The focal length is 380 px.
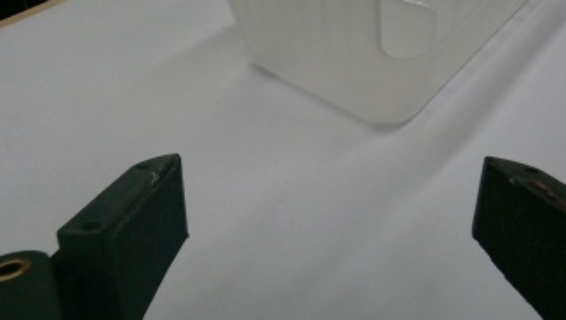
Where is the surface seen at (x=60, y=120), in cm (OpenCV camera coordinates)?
(-15.0, -2.6, 25.6)

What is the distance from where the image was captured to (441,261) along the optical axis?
16.2 cm

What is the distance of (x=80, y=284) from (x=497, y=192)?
90mm

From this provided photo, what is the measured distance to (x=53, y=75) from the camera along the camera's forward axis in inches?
11.54

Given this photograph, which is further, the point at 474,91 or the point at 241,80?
the point at 241,80

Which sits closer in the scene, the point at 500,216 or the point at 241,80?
the point at 500,216

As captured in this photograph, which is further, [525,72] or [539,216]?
[525,72]

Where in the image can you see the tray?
(385,25)

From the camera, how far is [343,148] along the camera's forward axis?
0.689ft

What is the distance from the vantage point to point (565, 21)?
0.261 metres

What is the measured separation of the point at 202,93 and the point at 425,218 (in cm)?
16.3

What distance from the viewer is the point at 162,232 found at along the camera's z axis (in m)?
0.086

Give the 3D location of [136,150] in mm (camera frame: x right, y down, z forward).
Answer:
(-88, -6, 229)

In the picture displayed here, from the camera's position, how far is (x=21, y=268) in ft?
0.211

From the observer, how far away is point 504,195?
0.086 meters

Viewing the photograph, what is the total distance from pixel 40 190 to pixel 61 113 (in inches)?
2.62

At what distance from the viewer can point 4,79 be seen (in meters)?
0.297

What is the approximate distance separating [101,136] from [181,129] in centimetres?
5.2
